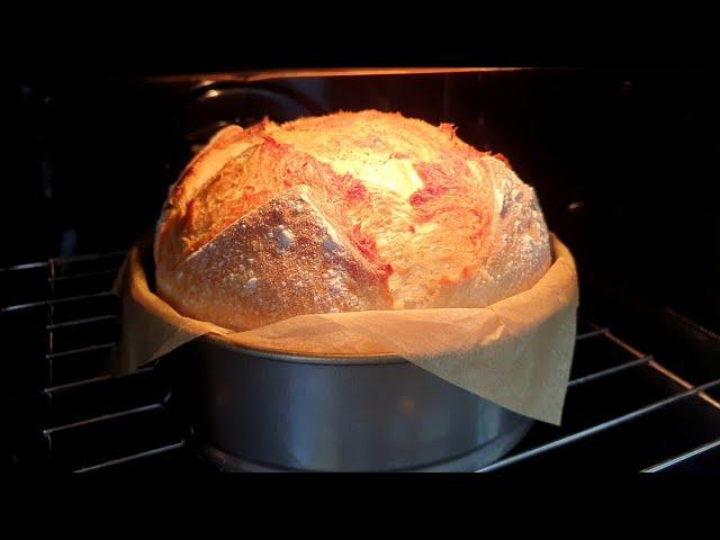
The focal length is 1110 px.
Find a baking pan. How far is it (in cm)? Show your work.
Position in the image: (334, 413)
Opposite edges: (176, 393), (523, 433)
Span in pixels = √((523 - 176)² + (433 - 393)²) = 349 px
Physical span ≈ 18.3 cm
Depth = focal length × physical span / span in pixels = 1110 × 18.3 / 349 = 58.2 cm
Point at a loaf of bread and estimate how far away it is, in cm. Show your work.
Position in the image: (343, 222)
Opposite edges: (158, 228), (539, 215)
Span in pixels = √((539 - 158)² + (228 - 215)²) = 381 px
Physical span ≈ 21.1 cm
Depth = focal length × physical span / span in pixels = 1110 × 21.1 / 381 = 61.5 cm
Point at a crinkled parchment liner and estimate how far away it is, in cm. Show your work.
Position in the image: (422, 338)
Opposite edges: (125, 317), (574, 344)
Span in pixels = √((574 - 125)² + (344 - 317)²) = 450 px
Physical span ≈ 23.2 cm
Depth = focal length × physical span / span in pixels = 1110 × 23.2 / 450 = 57.2 cm
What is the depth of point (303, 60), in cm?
42.4
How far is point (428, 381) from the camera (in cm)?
56.8
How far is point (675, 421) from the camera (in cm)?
66.5
